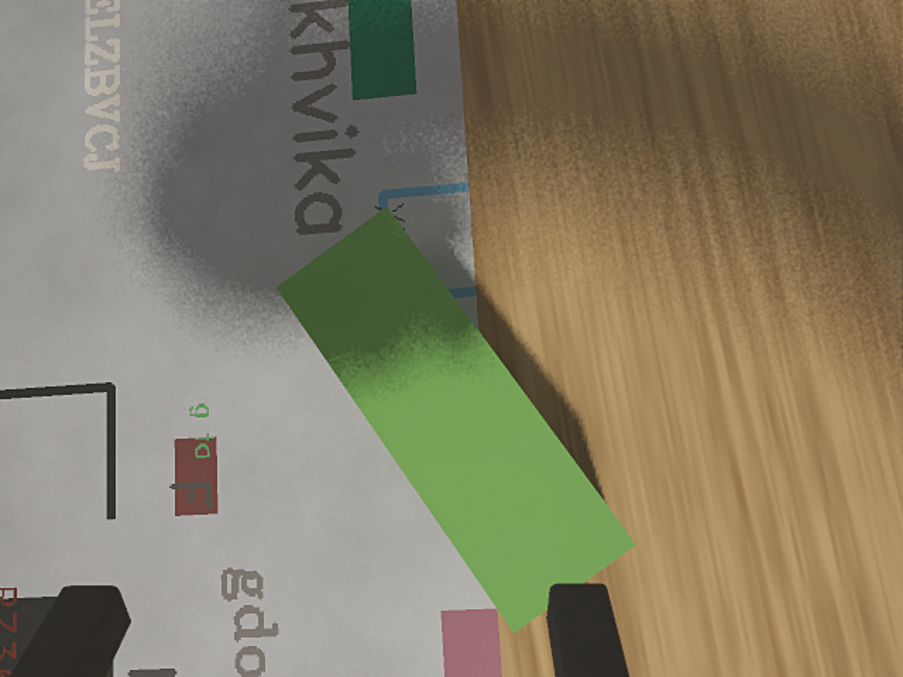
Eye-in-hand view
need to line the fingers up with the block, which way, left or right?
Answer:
I'm going with right.
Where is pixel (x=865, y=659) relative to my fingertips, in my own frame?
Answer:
The move is 6.4 inches to the right, 4.4 inches down and 2.5 inches forward.
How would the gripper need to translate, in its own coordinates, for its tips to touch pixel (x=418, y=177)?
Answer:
0.3 inches to the right, 0.8 inches up and 7.1 inches forward, relative to the hand.
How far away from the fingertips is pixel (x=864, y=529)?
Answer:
Approximately 8.0 inches.
